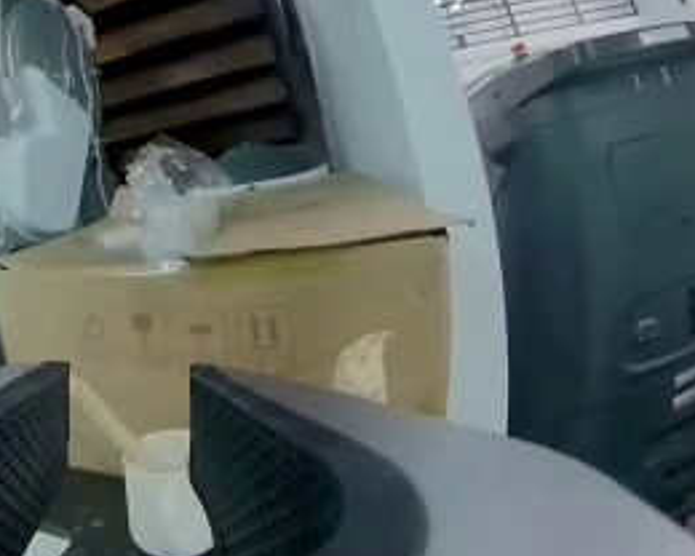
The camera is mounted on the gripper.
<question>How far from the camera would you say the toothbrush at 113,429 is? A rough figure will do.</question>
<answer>That's 30 cm.</answer>
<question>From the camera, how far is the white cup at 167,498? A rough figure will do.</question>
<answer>32 cm.</answer>
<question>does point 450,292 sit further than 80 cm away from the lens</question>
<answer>No</answer>
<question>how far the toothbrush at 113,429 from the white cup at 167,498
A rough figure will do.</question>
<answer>About 8 cm apart.</answer>
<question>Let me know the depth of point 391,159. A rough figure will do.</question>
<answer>Somewhere near 74 cm.</answer>
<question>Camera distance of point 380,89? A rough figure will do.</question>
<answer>Point 380,89 sits about 68 cm away.</answer>
